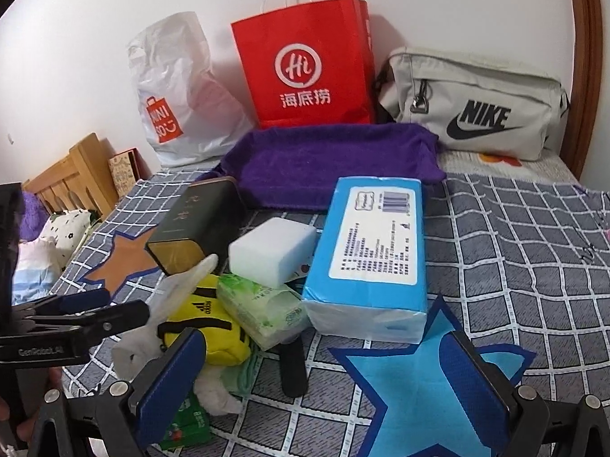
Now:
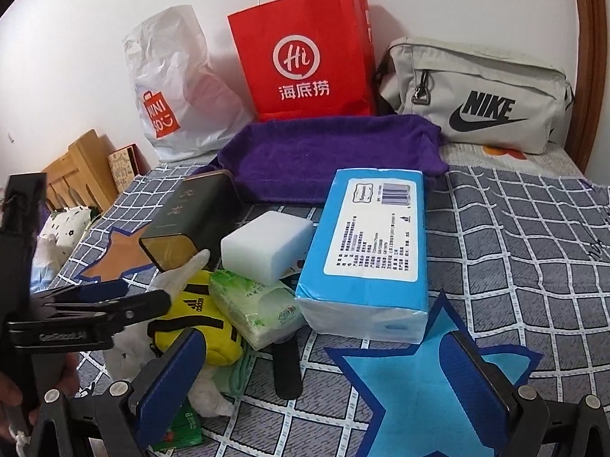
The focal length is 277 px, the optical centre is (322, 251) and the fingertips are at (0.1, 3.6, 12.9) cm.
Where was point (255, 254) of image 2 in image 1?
[262, 259]
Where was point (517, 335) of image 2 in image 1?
[511, 335]
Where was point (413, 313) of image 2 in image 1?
[413, 314]
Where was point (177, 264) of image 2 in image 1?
[183, 268]
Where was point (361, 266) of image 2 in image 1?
[364, 270]
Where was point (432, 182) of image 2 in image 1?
[430, 189]
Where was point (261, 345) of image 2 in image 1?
[268, 345]
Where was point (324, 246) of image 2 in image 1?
[328, 252]
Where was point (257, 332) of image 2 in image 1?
[265, 333]
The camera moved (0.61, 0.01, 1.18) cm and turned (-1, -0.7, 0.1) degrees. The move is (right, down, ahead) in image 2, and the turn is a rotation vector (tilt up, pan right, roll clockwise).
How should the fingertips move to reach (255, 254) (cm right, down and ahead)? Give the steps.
Match in image 1: (262, 259)
Lens distortion: small
Corrected for the turn = (262, 259) rotated by (1, 0.7, -0.1) degrees = (266, 254)
Parallax in x = 266 - 255 = 11 px
Pixels from centre = 266 - 322 = -56 px
Depth = (focal length · move right - pixels from centre · move ahead) / parallax = (277 · 0.61 - (-56) · 1.18) / 11 = (168.97 - (-66.08)) / 11 = 235.05 / 11 = 21.4 cm
Right of the camera = (x - centre x) · depth / focal length = (255 - 322) · 21.4 / 277 = -5.2 cm
Down from the camera = (y - centre y) · depth / focal length = (254 - 251) · 21.4 / 277 = 0.2 cm
Offset = (right, down, depth) - fingertips = (-5.2, 0.2, 21.4) - (0.1, 3.6, 12.9) = (-5.3, -3.4, 8.5) cm
Between the fingers? no
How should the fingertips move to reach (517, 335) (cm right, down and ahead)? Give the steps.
Match in image 1: (511, 335)
Lens distortion: too large to triangulate
Depth by eye ≈ 16.8 cm
Right of the camera ≈ 15.1 cm
Down from the camera ≈ 6.5 cm
Offset = (right, down, depth) - fingertips = (15.1, 6.5, 16.8) - (0.1, 3.6, 12.9) = (15.0, 2.9, 3.9) cm
Between the fingers? no
